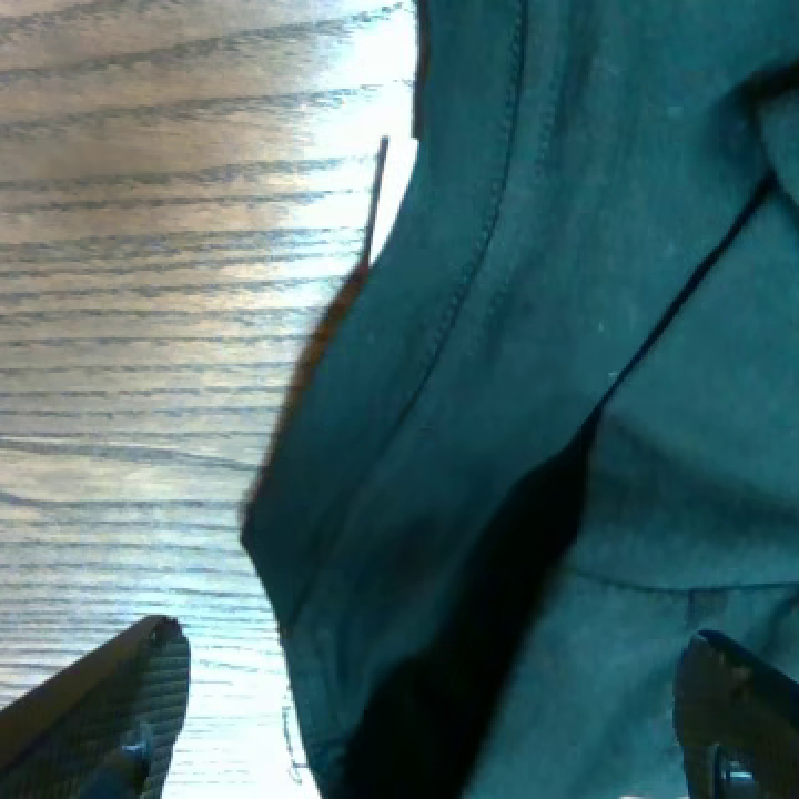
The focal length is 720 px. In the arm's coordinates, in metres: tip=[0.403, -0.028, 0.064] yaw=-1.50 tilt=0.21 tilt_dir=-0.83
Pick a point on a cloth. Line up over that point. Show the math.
Cloth: pixel (773, 218)
Going straight down, the gripper lands at: (384, 455)
Gap right in the picture ≈ 0.085 m
Gap up in the picture ≈ 0.051 m
Picture right, in the arm's axes = (cos(yaw), sin(yaw)) = (cos(-1.50), sin(-1.50)) = (0.071, -0.997)
Picture up, in the arm's axes = (-sin(yaw), cos(yaw)) = (0.997, 0.071)
Move = gap right * picture right + gap up * picture up = 0.085 * (0.071, -0.997) + 0.051 * (0.997, 0.071) = (0.057, -0.081) m
New position = tip + move = (0.403, -0.028) + (0.057, -0.081) = (0.460, -0.109) m
Length of the move = sqrt(0.057^2 + (-0.081)^2) = 0.099 m
Already lined up (within 0.02 m)? 0.099 >= 0.02, so no
